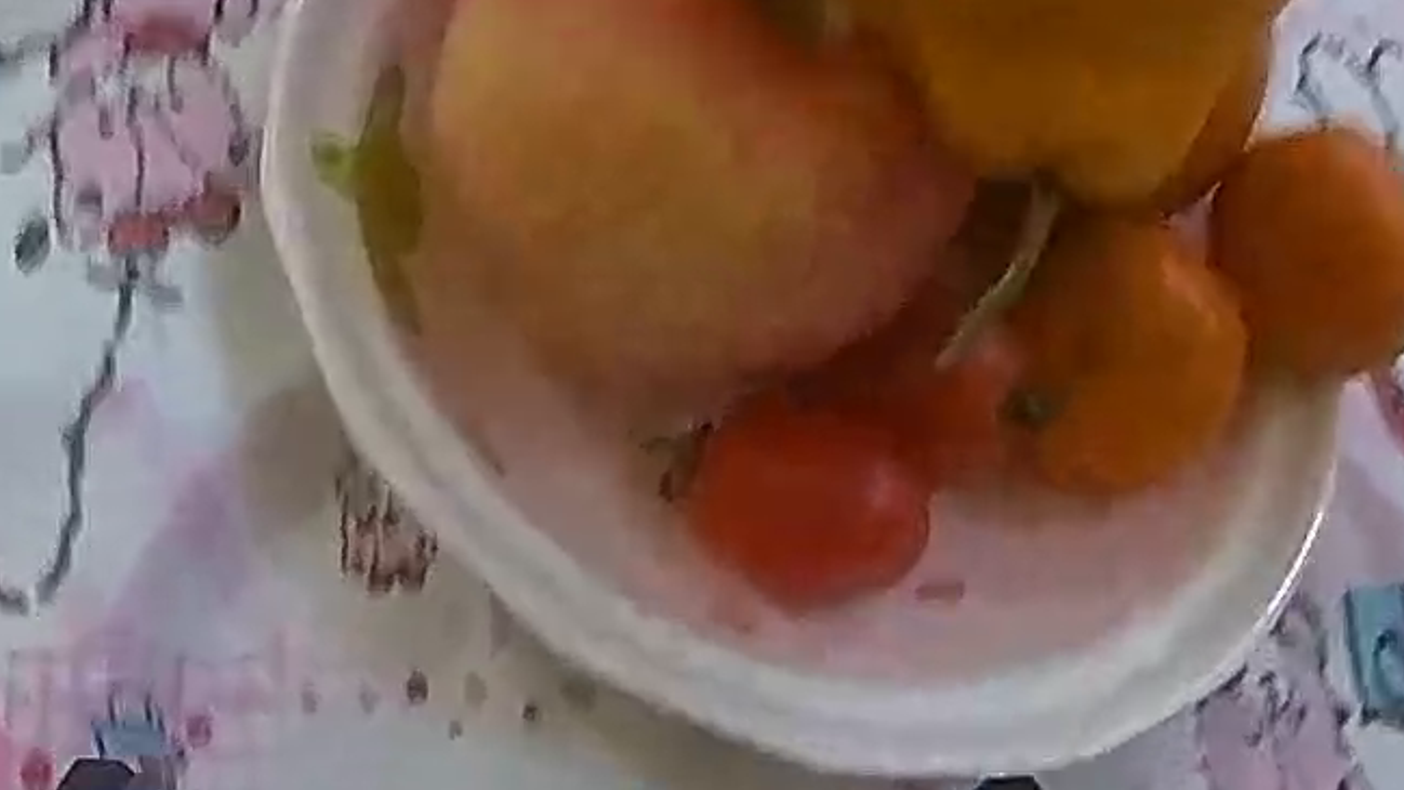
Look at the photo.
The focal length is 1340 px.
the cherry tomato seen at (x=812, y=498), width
3.6 centimeters
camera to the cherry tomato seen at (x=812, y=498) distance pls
19.1 centimeters
